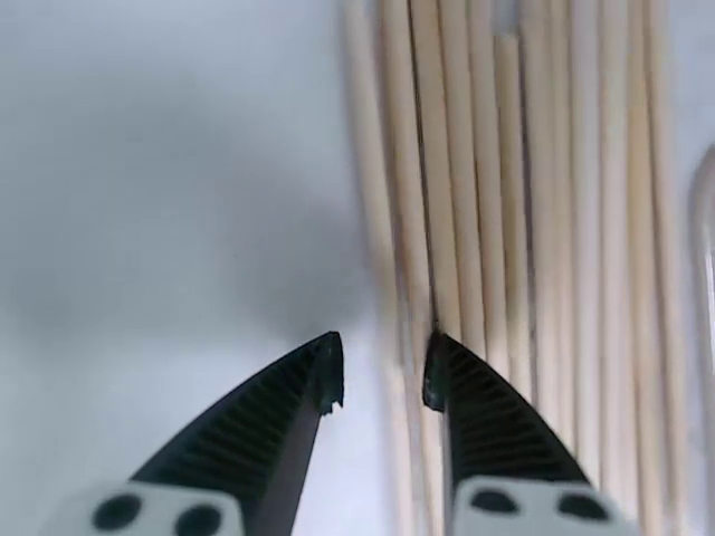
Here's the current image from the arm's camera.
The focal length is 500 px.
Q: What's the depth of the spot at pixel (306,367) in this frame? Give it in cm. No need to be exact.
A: 11 centimeters
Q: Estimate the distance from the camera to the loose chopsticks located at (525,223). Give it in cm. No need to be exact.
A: 13 centimeters
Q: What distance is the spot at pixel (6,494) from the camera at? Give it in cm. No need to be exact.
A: 13 centimeters
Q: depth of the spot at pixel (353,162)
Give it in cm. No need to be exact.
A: 12 centimeters
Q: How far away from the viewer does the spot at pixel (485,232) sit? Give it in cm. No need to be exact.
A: 13 centimeters
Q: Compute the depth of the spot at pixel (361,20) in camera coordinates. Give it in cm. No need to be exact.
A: 11 centimeters
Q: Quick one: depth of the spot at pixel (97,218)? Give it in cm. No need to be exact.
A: 12 centimeters
